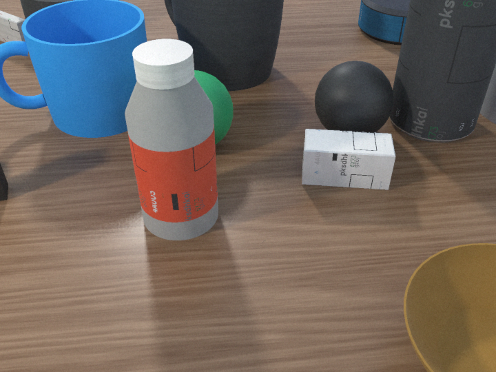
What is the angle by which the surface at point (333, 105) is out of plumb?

15°

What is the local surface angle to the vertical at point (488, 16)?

0°

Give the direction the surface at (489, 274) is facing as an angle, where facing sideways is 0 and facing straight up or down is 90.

39°

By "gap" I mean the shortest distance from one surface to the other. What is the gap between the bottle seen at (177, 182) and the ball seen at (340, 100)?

9.9 centimeters

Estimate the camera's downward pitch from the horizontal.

40°

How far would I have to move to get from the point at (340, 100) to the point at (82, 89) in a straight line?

18.1 centimeters

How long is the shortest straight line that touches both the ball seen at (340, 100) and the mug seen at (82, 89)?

12.9 centimeters

